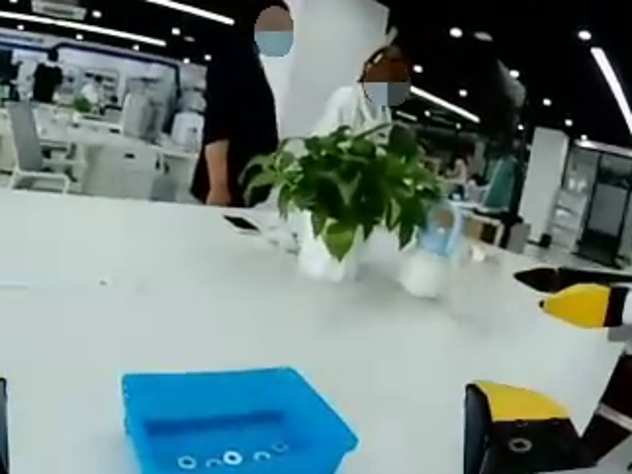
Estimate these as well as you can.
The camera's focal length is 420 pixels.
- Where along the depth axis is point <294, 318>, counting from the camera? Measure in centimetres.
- 64.3cm.
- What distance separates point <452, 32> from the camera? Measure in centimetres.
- 372.9cm.
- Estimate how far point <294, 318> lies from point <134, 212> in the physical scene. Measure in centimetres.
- 59.0cm.
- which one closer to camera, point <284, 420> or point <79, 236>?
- Point <284, 420>.
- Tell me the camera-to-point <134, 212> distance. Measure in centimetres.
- 99.3cm.
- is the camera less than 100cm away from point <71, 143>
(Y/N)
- N.
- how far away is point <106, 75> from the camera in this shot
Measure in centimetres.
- 437.9cm.
